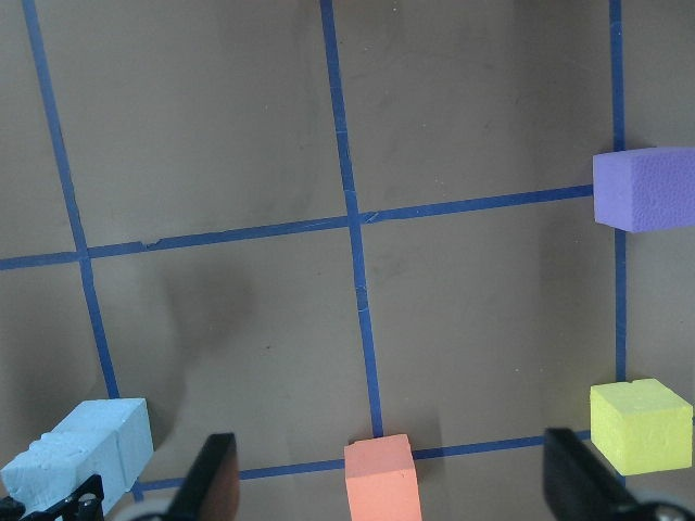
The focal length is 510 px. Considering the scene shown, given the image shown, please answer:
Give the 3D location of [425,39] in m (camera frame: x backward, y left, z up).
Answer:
(-0.419, -0.062, 0.183)

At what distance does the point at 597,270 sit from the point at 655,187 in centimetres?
10.2

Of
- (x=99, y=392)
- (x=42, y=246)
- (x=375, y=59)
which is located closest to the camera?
(x=375, y=59)

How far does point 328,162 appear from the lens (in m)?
0.439

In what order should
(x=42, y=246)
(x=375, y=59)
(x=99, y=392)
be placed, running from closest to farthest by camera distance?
(x=375, y=59)
(x=42, y=246)
(x=99, y=392)

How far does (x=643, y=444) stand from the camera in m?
0.429

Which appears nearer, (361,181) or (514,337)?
(361,181)

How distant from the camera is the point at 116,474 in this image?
423 millimetres

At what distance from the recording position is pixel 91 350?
1.553 ft

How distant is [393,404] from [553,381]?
15.4cm

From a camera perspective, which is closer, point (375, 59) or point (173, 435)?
point (375, 59)

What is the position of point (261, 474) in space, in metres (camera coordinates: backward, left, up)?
(-0.501, 0.088, -0.213)

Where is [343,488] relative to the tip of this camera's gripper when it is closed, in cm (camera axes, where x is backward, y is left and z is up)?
(-34.4, 1.8, -17.1)

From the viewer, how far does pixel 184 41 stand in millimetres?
418

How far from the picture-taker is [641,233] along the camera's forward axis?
1.490 ft

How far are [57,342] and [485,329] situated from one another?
1.316 feet

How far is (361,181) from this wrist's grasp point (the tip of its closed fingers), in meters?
0.309

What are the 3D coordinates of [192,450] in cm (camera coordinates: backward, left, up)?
(-49.6, 15.4, -18.7)

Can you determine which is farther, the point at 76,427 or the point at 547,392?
the point at 547,392

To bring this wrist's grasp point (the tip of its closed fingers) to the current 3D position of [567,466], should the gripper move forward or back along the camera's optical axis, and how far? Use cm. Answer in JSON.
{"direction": "back", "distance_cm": 3.1}

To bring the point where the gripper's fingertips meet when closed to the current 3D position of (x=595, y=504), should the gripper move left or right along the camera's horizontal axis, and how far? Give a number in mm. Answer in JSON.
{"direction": "right", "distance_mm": 44}

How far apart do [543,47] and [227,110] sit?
270mm

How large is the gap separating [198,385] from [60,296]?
0.491 feet

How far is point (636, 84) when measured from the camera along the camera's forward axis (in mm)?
427

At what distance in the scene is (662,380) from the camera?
19.04 inches

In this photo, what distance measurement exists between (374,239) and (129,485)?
11.93 inches

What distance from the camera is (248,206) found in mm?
446
